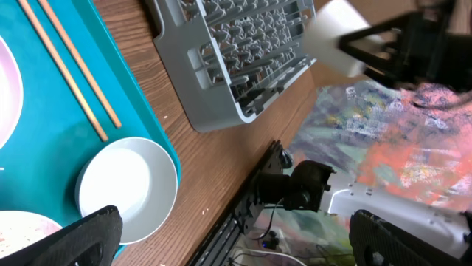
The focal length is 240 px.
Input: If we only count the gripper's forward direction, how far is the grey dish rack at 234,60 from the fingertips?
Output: 42.5 centimeters
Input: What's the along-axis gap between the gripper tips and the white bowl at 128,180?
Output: 18.3 centimeters
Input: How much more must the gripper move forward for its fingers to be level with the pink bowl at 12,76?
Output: 14.8 centimeters
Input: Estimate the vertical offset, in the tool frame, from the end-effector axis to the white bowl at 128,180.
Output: 12.1 centimeters down
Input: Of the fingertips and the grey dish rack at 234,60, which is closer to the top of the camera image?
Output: the grey dish rack at 234,60
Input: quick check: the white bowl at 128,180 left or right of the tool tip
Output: left
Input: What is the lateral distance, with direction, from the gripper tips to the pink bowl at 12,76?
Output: 20.6 centimeters left
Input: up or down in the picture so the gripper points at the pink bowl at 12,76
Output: up
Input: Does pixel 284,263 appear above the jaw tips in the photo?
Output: no
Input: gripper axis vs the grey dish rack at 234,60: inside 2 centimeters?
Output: yes
